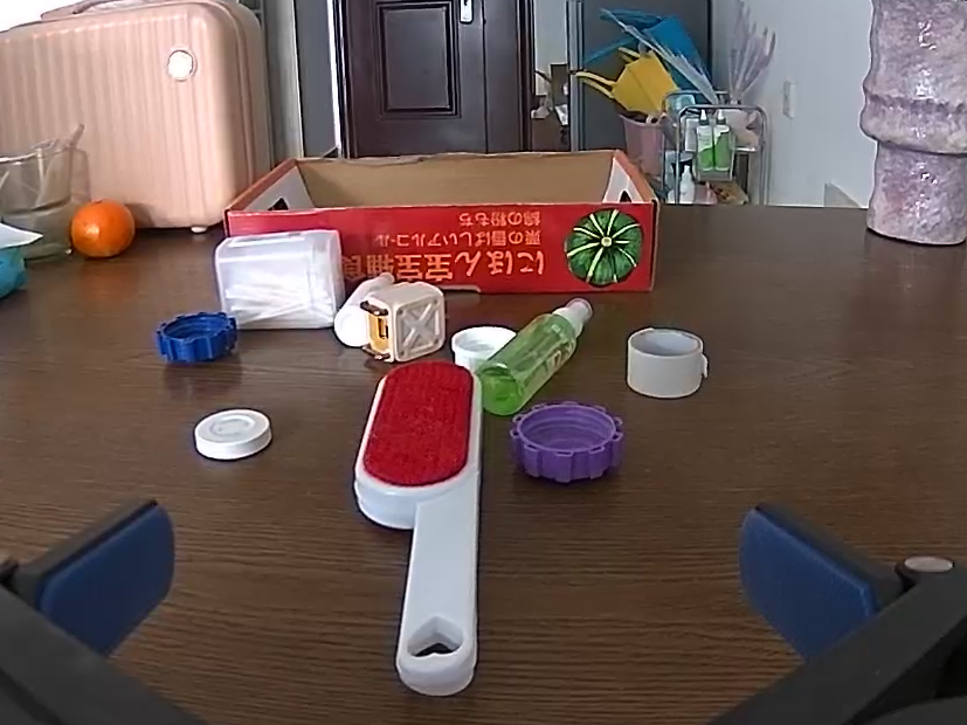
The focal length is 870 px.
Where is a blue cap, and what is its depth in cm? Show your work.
Pixel: (195, 337)
Edges: (155, 342), (238, 335)
Span in pixels = √((238 - 155)² + (342 - 335)²) = 83 px
Actual span ≈ 5.5 cm
Distance from the camera = focal length × actual span / span in pixels = 870 × 5.5 / 83 = 57.7 cm
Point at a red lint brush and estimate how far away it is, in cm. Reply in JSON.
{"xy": [423, 489], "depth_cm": 35.8}
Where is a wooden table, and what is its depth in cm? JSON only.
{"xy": [926, 454], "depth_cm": 40.2}
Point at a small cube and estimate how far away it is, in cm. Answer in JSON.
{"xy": [406, 325], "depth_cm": 53.7}
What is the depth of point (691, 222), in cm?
82.5
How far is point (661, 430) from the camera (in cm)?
44.5
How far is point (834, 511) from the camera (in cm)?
36.2
